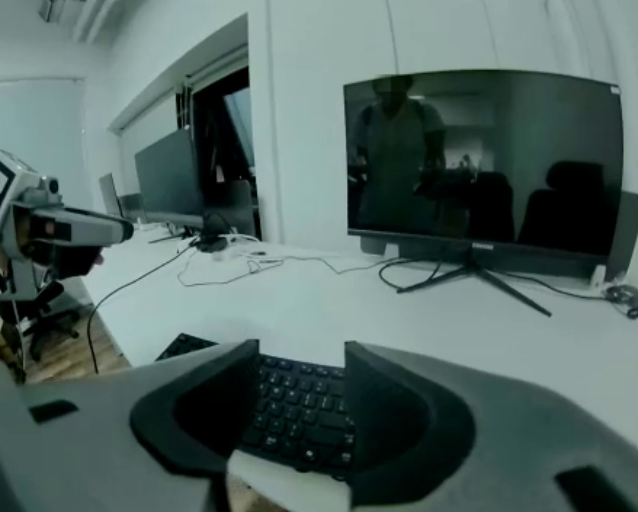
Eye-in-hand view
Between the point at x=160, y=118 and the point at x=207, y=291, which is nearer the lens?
the point at x=207, y=291
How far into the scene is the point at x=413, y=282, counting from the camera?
51.2 cm
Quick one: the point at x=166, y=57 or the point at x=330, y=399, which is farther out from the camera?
the point at x=166, y=57
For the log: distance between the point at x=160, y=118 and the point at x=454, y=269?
207.2 cm
